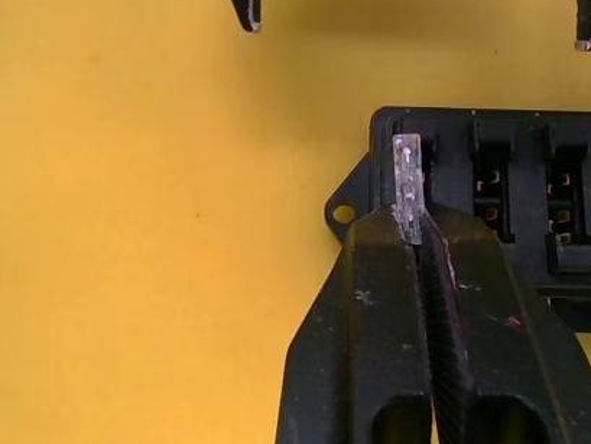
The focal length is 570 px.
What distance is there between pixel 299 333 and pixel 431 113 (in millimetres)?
73

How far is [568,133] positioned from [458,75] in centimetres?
3.6

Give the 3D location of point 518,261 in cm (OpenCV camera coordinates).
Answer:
(4.5, 0.8, 11.1)

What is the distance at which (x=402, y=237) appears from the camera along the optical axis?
84 millimetres

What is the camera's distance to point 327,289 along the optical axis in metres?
0.073

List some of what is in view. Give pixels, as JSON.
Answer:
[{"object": "clear fuse", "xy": [408, 188]}]

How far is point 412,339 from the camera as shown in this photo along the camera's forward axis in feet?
0.207

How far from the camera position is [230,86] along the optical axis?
0.143 meters

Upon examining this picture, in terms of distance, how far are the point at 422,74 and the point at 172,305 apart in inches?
3.23

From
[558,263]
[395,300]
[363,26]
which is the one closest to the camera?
[395,300]

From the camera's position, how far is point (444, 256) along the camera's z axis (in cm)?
7.4

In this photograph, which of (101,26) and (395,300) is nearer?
(395,300)

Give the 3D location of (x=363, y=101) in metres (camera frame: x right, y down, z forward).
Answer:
(0.017, -0.030, 0.138)

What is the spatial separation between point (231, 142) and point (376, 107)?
0.037m

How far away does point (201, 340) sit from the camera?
130 millimetres

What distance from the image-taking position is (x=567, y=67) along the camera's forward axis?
0.135 meters

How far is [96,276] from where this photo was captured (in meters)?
0.136
